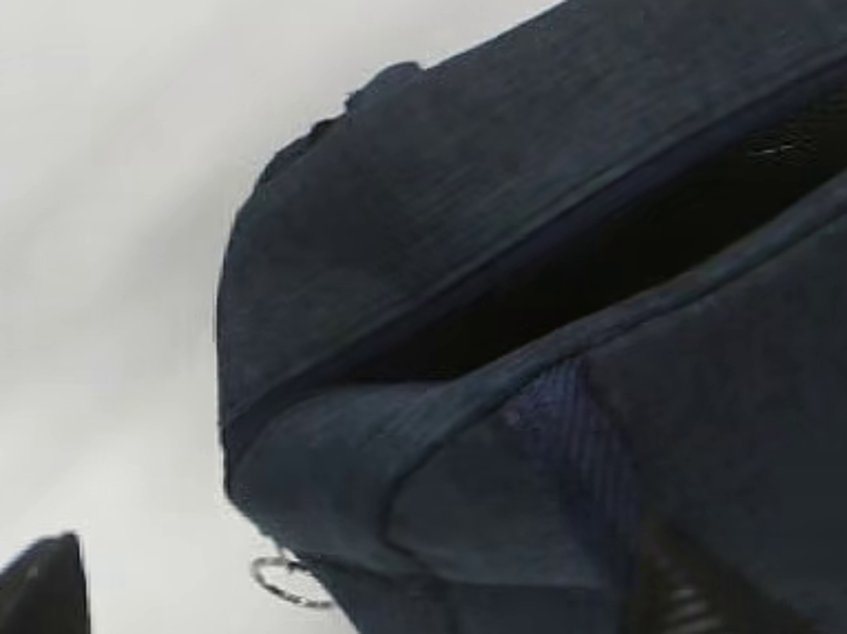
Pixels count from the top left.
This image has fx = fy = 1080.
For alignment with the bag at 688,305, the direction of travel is right.
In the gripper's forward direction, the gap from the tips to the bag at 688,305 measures 0.084 m.
